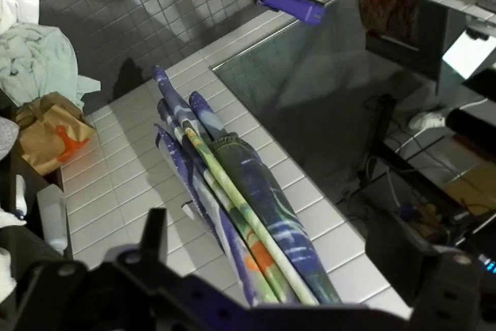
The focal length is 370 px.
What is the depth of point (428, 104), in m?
2.031
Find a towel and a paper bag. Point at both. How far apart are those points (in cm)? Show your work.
Towel: at (28, 59), depth ≈ 113.2 cm
Paper bag: at (55, 133), depth ≈ 109.4 cm
Difference in the image plane ≈ 24.8 cm
Depth difference = 113.2 − 109.4 = 3.8 cm
Total distance = √(difference in the image plane² + depth difference²) = √(24.8² + 3.8²) = 25.1 cm
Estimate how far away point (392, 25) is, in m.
1.462
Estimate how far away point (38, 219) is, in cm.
100.8
